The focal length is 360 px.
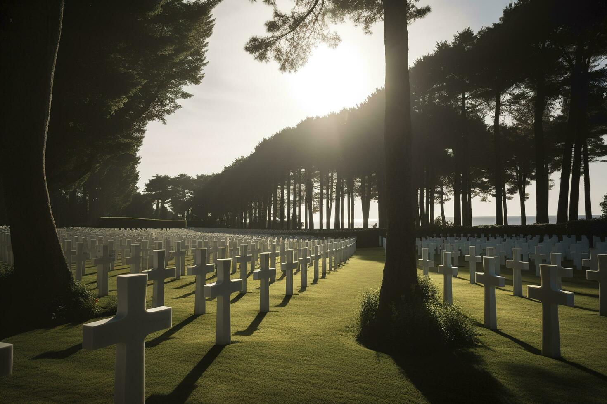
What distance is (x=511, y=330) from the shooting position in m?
5.09

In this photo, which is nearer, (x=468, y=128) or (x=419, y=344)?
(x=419, y=344)

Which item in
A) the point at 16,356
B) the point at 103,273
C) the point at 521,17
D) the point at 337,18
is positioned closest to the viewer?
the point at 16,356

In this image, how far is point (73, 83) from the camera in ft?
38.4

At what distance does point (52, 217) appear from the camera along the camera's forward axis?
6.17 m

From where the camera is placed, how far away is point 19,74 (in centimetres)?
564

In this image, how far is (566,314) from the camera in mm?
5867

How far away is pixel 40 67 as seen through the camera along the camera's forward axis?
5.78m

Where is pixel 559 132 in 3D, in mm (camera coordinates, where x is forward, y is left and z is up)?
(28859, -20811, 5651)

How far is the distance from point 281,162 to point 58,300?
47.1 m

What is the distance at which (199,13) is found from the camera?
12586 millimetres

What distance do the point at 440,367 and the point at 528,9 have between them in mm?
23589

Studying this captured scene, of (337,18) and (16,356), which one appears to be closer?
(16,356)

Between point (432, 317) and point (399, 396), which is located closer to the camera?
point (399, 396)

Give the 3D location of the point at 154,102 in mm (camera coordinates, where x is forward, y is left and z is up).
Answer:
(17172, 7214, 4800)

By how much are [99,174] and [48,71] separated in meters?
50.4

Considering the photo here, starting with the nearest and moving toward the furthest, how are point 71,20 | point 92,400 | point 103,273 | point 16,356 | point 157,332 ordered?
point 92,400, point 16,356, point 157,332, point 103,273, point 71,20

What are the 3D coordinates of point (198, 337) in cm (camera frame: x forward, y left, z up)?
(451, 133, -172)

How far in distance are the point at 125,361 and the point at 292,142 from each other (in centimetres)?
4836

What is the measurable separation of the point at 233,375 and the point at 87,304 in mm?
3431

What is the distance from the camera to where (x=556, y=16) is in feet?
61.0

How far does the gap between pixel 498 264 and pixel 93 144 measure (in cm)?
1502

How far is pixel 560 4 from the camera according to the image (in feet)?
59.9
